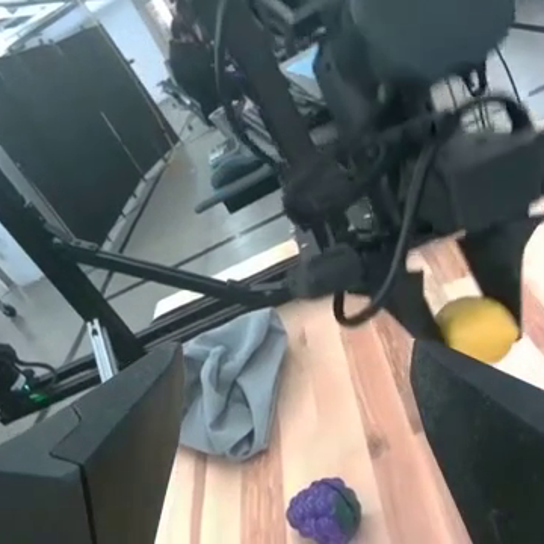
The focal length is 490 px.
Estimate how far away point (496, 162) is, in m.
0.223
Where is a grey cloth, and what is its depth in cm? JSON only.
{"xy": [236, 354], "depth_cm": 57.1}
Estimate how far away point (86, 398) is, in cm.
7.7
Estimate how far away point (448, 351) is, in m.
0.098
